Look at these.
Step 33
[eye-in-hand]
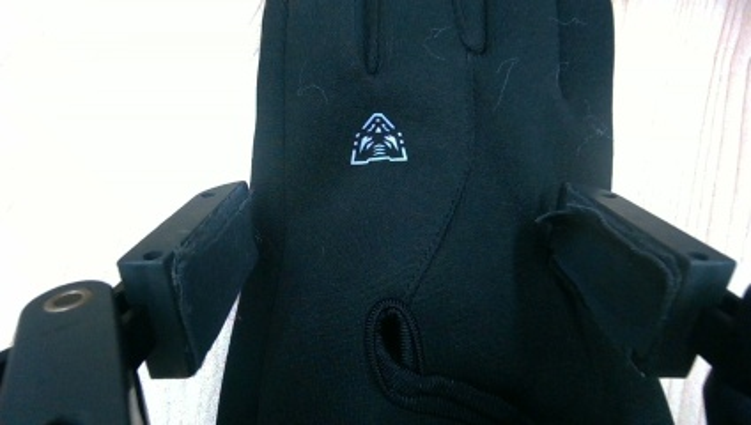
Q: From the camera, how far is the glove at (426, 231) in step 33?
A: About 3.8 inches
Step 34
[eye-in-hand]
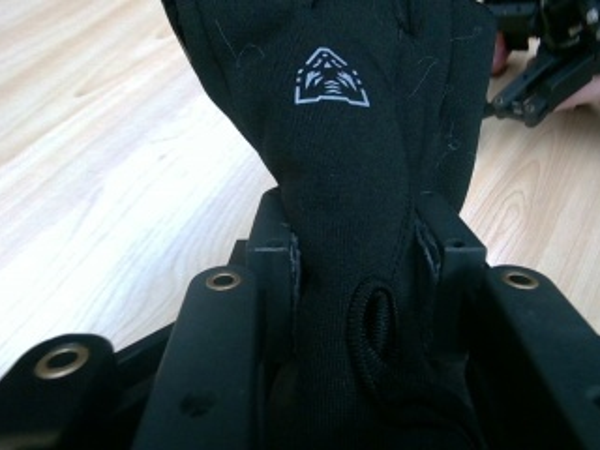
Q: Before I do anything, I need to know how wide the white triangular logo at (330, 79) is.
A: About 0.6 inches
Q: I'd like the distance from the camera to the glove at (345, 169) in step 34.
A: About 3.5 inches
